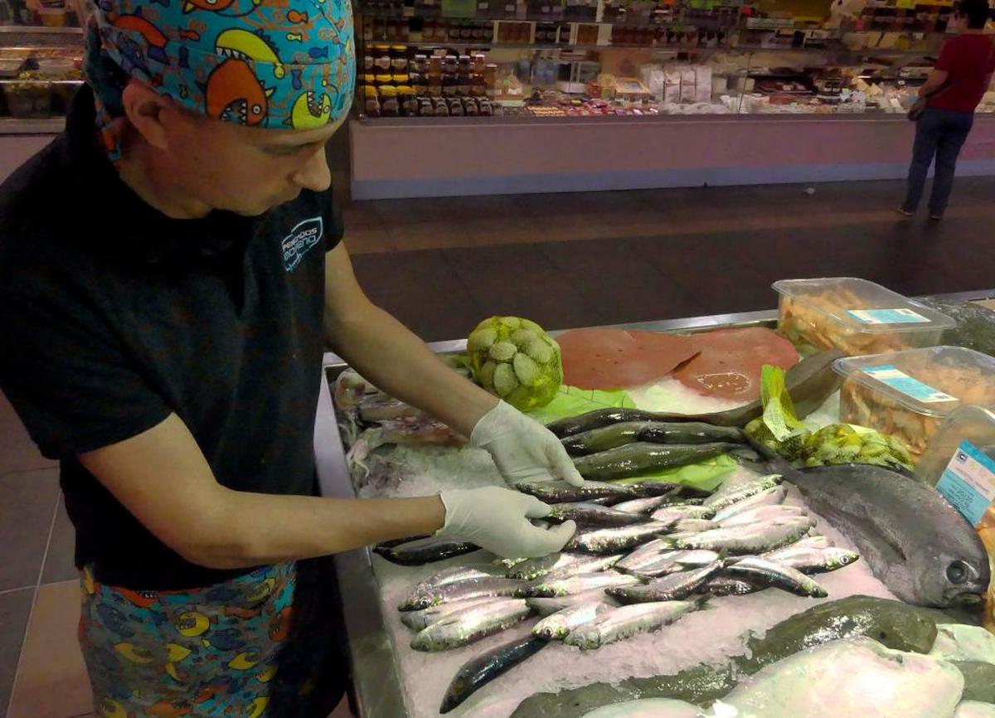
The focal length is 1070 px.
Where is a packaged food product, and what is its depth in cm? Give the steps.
Position in the image: (855, 317)
Endpoints: (781, 308), (952, 327)
Span in pixels = √((952 - 781)² + (327 - 308)²) = 172 px
Actual span ≈ 27.1 cm
Distance from the camera = focal length · actual span / span in pixels = 1070 · 27.1 / 172 = 168.6 cm
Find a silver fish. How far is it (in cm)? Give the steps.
Position in the image: (630, 622)
Endpoints: (564, 642), (703, 601)
Span in pixels = √((703 - 564)² + (642 - 601)²) = 145 px
Actual span ≈ 15.0 cm
Distance from the camera = focal length · actual span / span in pixels = 1070 · 15.0 / 145 = 110.7 cm
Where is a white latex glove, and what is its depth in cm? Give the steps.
Position in the image: (502, 522)
Endpoints: (442, 502), (569, 539)
Span in pixels = √((569 - 442)² + (539 - 502)²) = 132 px
Actual span ≈ 14.4 cm
Distance from the camera = focal length · actual span / span in pixels = 1070 · 14.4 / 132 = 116.7 cm
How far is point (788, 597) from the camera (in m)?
1.16
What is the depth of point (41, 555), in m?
2.00
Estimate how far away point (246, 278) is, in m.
1.04
